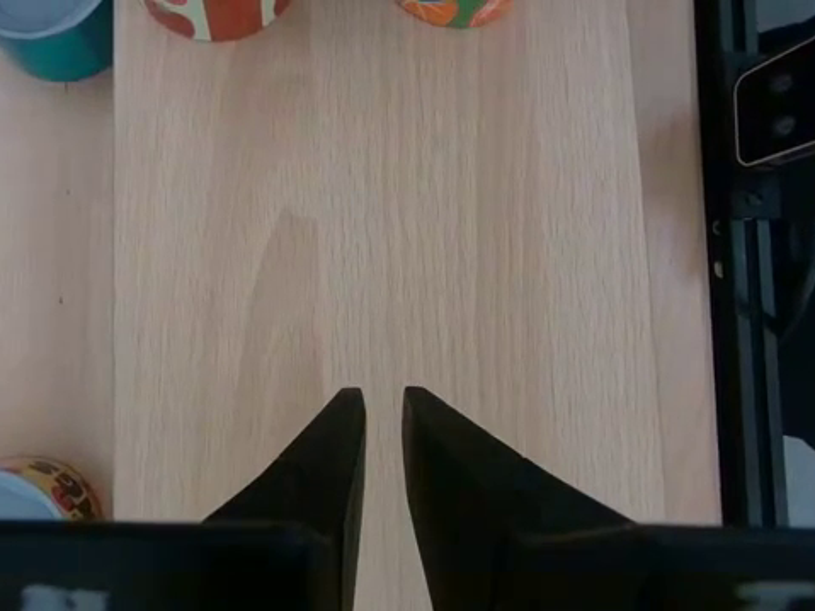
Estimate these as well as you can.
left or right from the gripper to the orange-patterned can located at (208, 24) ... left
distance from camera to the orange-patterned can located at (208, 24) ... 19.5 cm
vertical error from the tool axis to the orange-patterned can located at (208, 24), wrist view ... up: 8.5 cm
